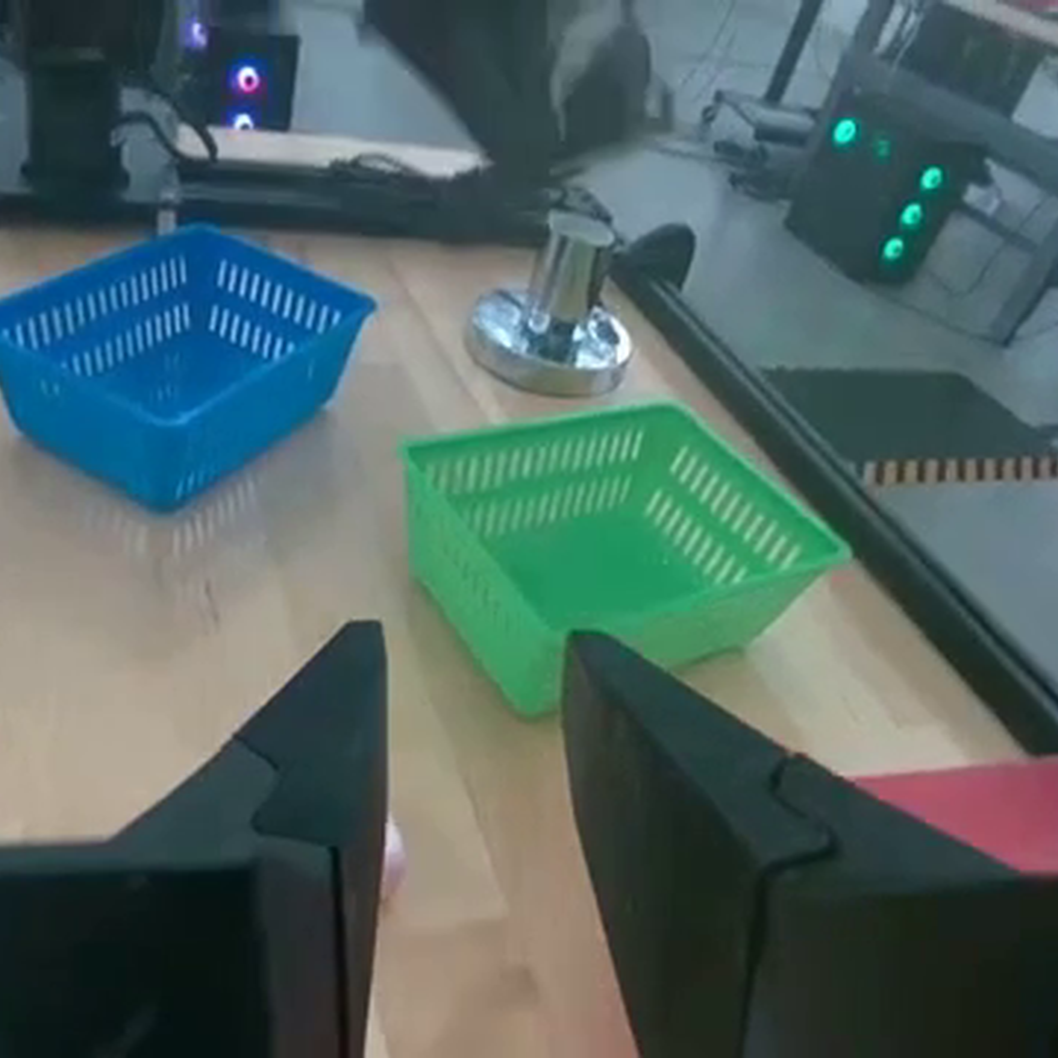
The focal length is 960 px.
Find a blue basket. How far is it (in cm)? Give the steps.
Pixel: (168, 354)
Edge pixels: (25, 433), (337, 282)
Size in pixels = sqrt((337 - 25)**2 + (433 - 282)**2) = 347 px
Actual size ~ 16.2 cm
Depth = focal length * actual size / size in pixels = 960 * 16.2 / 347 = 44.8 cm
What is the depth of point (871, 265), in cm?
337.8
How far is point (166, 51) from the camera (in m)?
0.577
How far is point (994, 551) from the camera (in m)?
2.183
